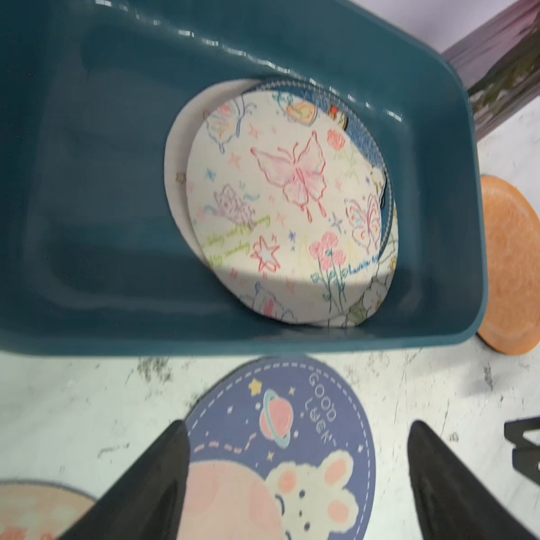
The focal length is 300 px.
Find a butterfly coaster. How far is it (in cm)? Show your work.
Position in the image: (278, 171)
Endpoints: (269, 91), (298, 322)
Size in pixels = sqrt((298 - 269)^2 + (322 - 91)^2) = 233 px
Actual size: about 18.0 cm
Distance = focal length * actual size / size in pixels = 300 * 18.0 / 233 = 23.2 cm
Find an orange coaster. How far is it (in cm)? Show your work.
Position in the image: (512, 329)
Endpoints: (514, 354), (518, 191)
Size in pixels = sqrt((518 - 514)^2 + (354 - 191)^2) = 163 px
Actual size: about 21.0 cm
Distance = focal length * actual size / size in pixels = 300 * 21.0 / 163 = 38.7 cm
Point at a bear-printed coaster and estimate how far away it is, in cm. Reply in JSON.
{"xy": [281, 479], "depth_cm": 22.9}
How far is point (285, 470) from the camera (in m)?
0.232
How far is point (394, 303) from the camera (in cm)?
29.6
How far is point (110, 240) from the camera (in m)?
0.202
